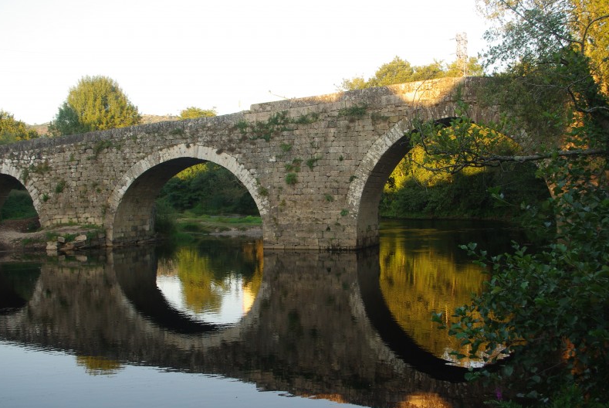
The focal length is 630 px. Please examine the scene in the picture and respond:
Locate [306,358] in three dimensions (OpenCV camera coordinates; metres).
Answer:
(0.02, 1.56, 6.35)

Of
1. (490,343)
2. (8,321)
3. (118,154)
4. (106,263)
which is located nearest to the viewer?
(490,343)

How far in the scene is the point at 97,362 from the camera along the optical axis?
6.50 meters

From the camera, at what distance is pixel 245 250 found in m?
18.3

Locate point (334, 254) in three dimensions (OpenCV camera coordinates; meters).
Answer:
(0.71, 1.20, 15.02)

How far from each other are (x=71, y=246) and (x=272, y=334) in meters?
13.0

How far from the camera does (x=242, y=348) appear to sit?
22.6 feet

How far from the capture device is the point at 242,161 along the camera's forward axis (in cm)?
1648

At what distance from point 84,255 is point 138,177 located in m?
2.68

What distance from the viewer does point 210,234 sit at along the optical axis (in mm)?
25717

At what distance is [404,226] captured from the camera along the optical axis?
25998 mm

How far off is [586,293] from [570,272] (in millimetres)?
393

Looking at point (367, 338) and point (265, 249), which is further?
point (265, 249)

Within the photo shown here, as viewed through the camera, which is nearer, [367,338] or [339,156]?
[367,338]

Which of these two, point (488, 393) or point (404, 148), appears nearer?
point (488, 393)

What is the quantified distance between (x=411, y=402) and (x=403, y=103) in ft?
32.0

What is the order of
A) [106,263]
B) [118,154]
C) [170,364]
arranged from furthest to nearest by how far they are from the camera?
1. [118,154]
2. [106,263]
3. [170,364]

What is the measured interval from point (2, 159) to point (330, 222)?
12483 millimetres

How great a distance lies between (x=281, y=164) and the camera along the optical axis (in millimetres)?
15862

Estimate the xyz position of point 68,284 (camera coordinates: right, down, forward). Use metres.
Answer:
(-4.53, 1.55, 12.08)

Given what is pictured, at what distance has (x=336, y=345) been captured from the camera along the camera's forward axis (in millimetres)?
6880

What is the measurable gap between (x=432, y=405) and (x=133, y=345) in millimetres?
3722

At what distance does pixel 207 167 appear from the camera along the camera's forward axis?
3656 centimetres
